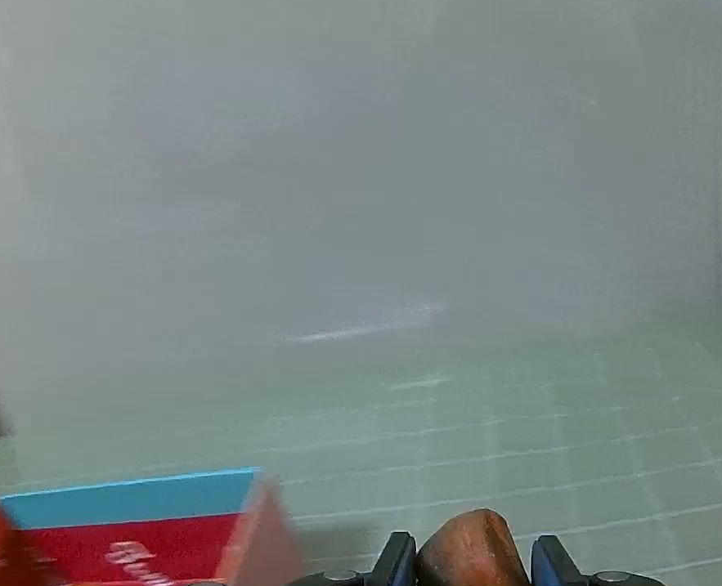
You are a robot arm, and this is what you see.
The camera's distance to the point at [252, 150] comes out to 46.6 cm.
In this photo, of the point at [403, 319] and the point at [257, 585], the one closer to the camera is the point at [257, 585].
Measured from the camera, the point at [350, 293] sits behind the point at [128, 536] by 21.8 cm.
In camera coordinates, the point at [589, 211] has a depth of 42.4 cm.
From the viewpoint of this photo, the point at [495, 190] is 43.5 cm away.
